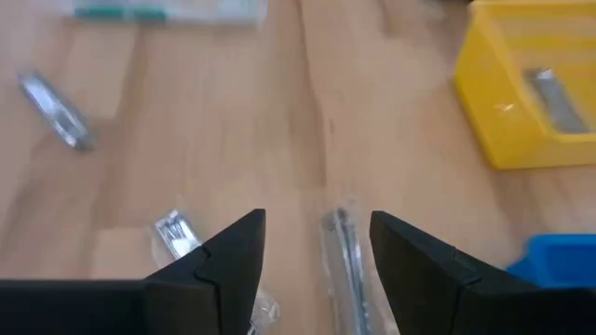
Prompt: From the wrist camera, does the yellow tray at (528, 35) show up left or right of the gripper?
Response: right

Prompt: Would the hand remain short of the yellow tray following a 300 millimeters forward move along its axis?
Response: no

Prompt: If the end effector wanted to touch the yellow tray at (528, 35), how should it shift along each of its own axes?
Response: right 165 millimeters / up 71 millimeters / forward 151 millimeters

